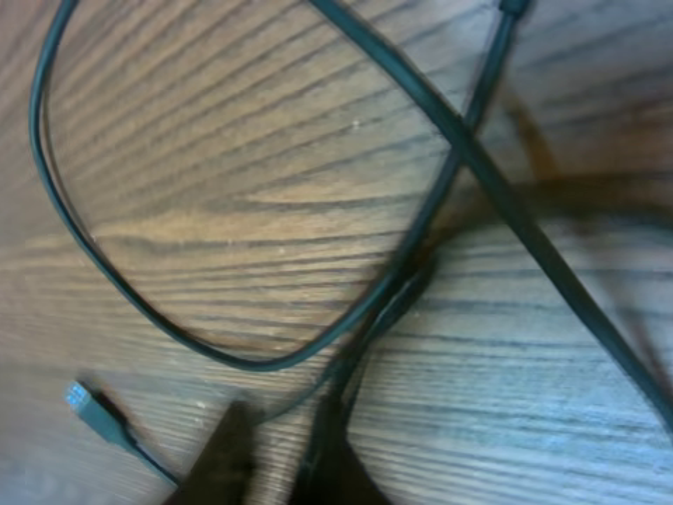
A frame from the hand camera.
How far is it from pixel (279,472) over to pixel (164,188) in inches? 4.8
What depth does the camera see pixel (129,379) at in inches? 8.5
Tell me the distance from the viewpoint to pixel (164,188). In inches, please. 6.5
